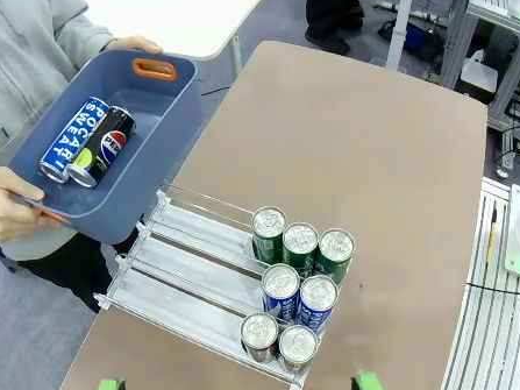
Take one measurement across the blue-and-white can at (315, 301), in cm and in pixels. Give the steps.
Real size ≈ 4.7 cm
Opposite edges: (300, 294), (332, 309)
Size in the image = √((332 − 300)² + (309 − 294)²) = 35 px
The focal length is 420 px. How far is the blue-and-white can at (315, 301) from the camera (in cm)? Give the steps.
Depth = focal length × real size / size in the image = 420 × 4.7 / 35 = 56.4 cm
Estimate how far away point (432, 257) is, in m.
0.714
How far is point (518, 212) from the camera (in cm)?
86.4
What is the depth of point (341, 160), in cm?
81.6
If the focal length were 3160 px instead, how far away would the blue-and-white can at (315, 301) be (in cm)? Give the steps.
Depth = focal length × real size / size in the image = 3160 × 4.7 / 35 = 424.3 cm
